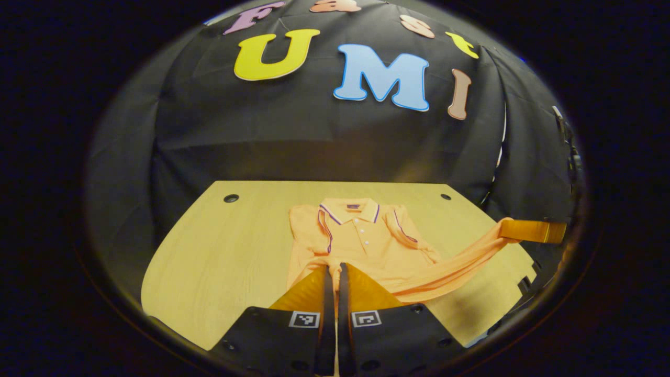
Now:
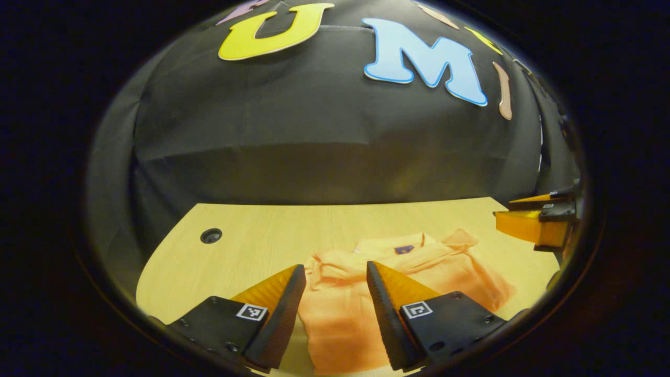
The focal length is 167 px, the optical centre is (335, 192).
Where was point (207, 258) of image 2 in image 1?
[229, 208]
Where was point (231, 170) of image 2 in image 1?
[245, 157]
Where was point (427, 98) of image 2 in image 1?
[377, 109]
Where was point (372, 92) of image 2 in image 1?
[338, 107]
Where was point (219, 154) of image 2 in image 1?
[237, 146]
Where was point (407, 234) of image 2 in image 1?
[358, 198]
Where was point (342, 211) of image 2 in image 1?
[316, 184]
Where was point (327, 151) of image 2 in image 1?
[307, 146]
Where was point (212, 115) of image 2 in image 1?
[233, 120]
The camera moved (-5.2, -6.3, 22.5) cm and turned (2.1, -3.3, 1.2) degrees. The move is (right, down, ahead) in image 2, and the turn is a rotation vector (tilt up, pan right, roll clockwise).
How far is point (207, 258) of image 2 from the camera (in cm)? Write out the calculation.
Same point in image 1: (229, 208)
Lens distortion: too large to triangulate
Depth by eye ≈ 22.0 cm
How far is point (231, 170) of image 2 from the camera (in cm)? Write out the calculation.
Same point in image 1: (245, 157)
Lens distortion: too large to triangulate
Depth by eye ≈ 36.0 cm
